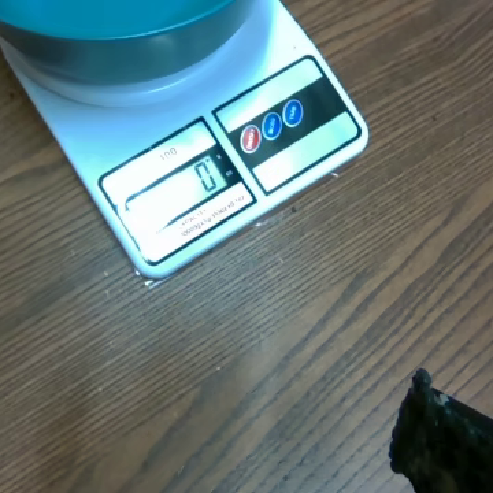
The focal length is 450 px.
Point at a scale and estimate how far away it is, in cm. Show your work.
Position in the image: (196, 145)
Endpoints: (73, 165), (298, 24)
Size in the image = √((298 - 73)² + (165 - 24)²) = 266 px
Real size ≈ 15.0 cm
Distance from the camera = focal length · real size / size in the image = 450 · 15.0 / 266 = 25.4 cm
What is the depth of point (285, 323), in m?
0.24
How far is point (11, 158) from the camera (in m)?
0.26
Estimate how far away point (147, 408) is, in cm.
23.2
